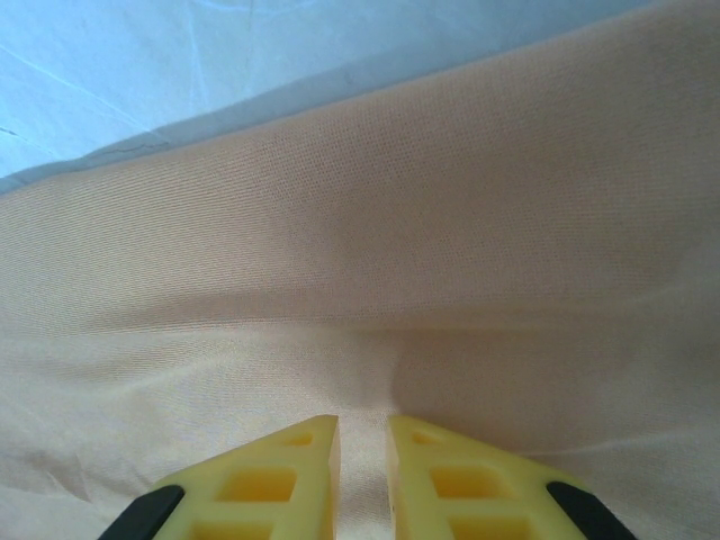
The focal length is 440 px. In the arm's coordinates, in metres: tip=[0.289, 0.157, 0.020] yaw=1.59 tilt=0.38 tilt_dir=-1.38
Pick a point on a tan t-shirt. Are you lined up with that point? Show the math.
Tan t-shirt: at (394, 225)
Going straight down, the gripper lands at: (375, 409)
Offset right in the picture ≈ 0.003 m
Offset up in the picture ≈ 0.046 m
Picture right, in the arm's axes = (cos(yaw), sin(yaw)) = (cos(1.59), sin(1.59)) = (-0.019, 1.000)
Picture up, in the arm's axes = (-sin(yaw), cos(yaw)) = (-1.000, -0.019)
Move = offset right × picture right + offset up × picture up = 0.003 × (-0.019, 1.000) + 0.046 × (-1.000, -0.019) = (-0.046, 0.002) m
New position = tip + move = (0.289, 0.157) + (-0.046, 0.002) = (0.243, 0.159) m
Length of the move = √((-0.046)² + 0.002²) = 0.046 m
Lined up (within 0.02 m)? 0.046 ≥ 0.02, so no
